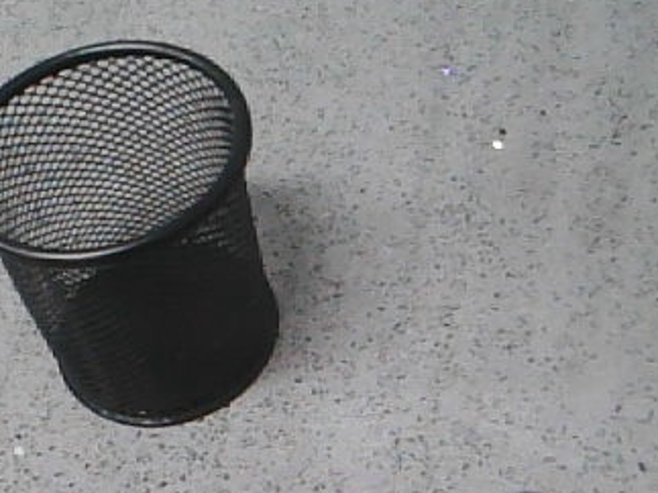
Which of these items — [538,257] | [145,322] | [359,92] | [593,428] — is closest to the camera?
[145,322]

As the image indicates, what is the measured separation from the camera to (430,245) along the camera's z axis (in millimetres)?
375

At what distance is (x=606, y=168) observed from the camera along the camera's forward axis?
0.392 meters

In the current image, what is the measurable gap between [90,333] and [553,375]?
0.151 meters

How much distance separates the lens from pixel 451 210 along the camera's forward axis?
385mm

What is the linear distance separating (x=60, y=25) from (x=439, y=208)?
8.62 inches

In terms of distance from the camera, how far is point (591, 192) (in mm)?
384

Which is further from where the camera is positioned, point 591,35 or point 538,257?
point 591,35

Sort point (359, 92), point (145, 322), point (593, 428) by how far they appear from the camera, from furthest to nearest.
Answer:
point (359, 92)
point (593, 428)
point (145, 322)

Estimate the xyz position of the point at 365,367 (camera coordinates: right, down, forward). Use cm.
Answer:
(1.3, 4.2, 34.2)

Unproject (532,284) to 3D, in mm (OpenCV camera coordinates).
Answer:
(71, 14, 360)

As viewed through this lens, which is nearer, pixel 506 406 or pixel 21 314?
pixel 506 406

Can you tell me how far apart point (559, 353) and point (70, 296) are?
0.164 metres

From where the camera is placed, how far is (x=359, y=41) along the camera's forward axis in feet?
1.492

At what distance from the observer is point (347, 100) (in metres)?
0.431

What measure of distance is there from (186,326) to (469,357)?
10.1 centimetres

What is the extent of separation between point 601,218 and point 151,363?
0.573 ft

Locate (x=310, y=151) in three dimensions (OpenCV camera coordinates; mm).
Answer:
(-8, -39, 413)

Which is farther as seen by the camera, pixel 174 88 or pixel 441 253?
pixel 441 253

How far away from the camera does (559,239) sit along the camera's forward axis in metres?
0.371

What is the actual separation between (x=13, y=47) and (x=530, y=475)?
0.316 m

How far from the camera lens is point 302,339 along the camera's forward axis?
1.158 feet

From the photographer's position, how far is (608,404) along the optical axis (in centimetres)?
32.6
